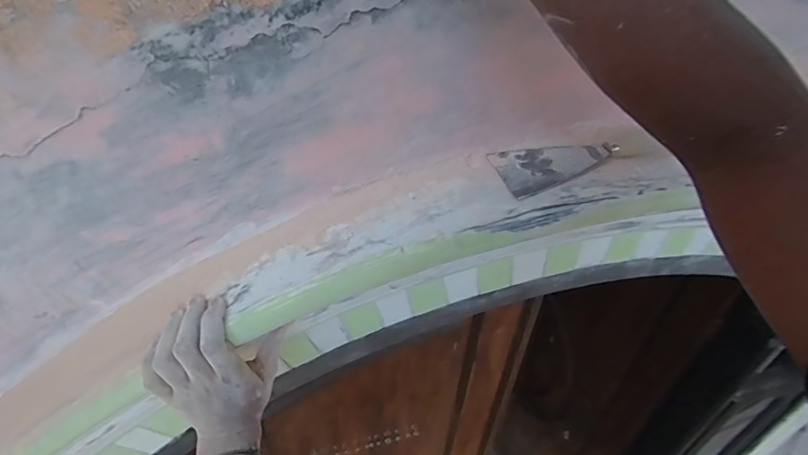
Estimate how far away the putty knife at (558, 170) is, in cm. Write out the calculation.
Opposite edges: (487, 161), (619, 149)
Actual size across the line of sight ≈ 13.7 cm
Size in the image = √((619 - 487)² + (161 - 149)²) = 133 px
Focal length ≈ 440 px
Distance from the camera = focal length × actual size / size in the image = 440 × 13.7 / 133 = 45.3 cm
